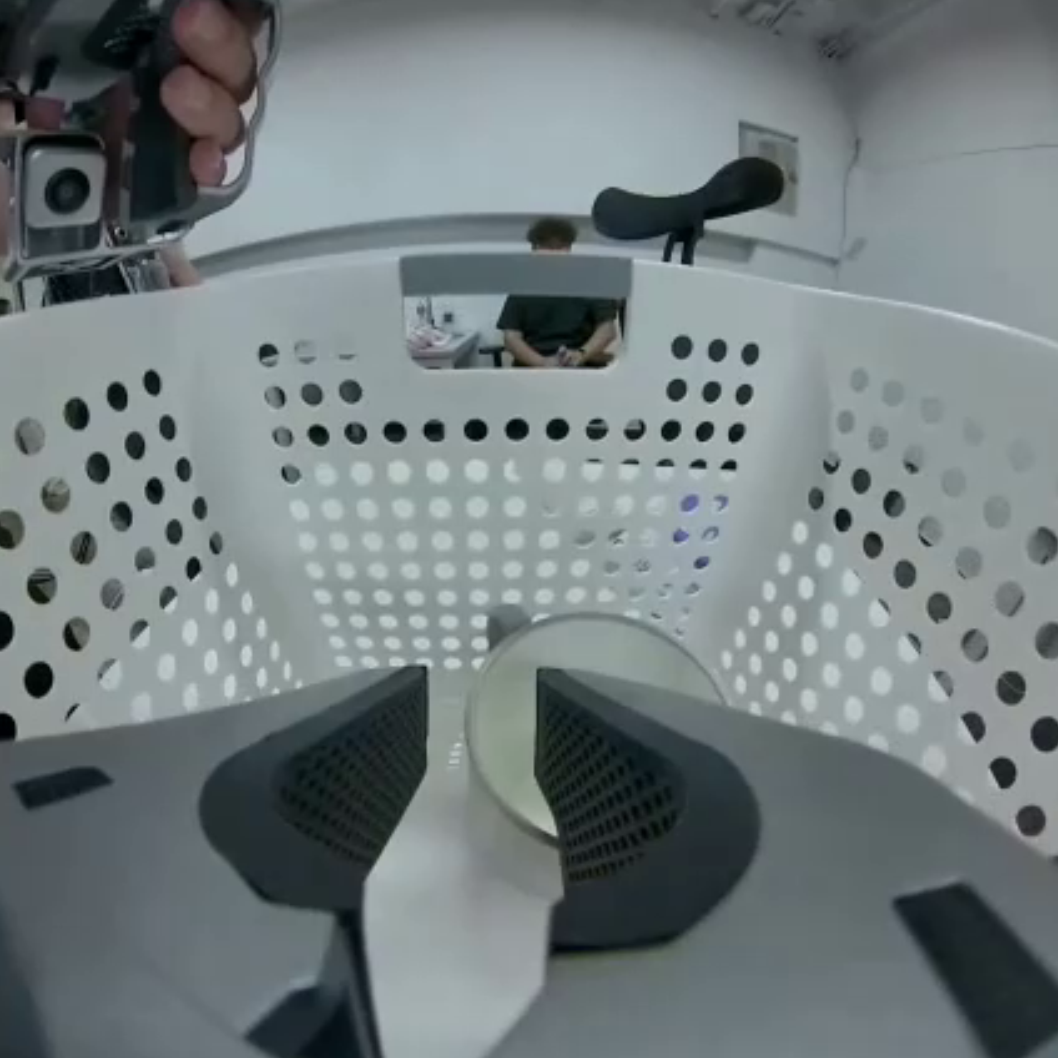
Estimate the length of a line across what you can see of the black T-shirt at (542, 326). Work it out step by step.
Actual size ≈ 46.3 cm
Edge pixels: (500, 326), (597, 326)
Apparent size = 597 - 500 = 97 px
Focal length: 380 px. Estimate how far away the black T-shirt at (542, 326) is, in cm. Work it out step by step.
Depth = focal length * actual size / apparent size = 380 * 46.3 / 97 = 181.4 cm
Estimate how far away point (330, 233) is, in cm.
216.3
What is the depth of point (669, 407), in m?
0.137
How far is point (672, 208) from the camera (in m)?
0.490
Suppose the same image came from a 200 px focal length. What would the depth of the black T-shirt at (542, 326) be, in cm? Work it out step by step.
Depth = focal length * actual size / apparent size = 200 * 46.3 / 97 = 95.5 cm
